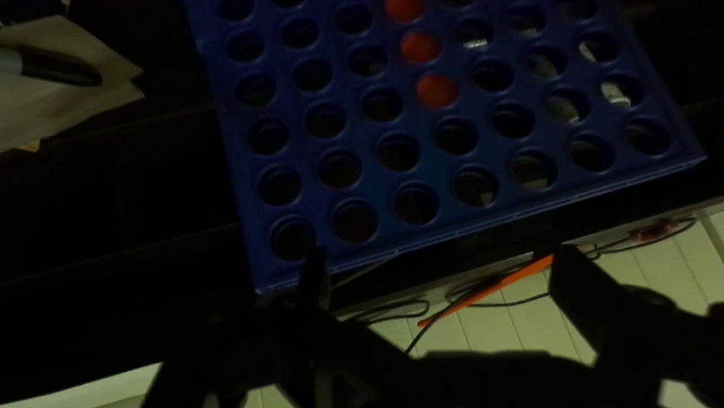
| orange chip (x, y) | (x=437, y=91) |
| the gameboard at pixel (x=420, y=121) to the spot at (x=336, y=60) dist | 7 cm |
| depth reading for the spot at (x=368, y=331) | 10 cm |
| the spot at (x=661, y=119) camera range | 24 cm |
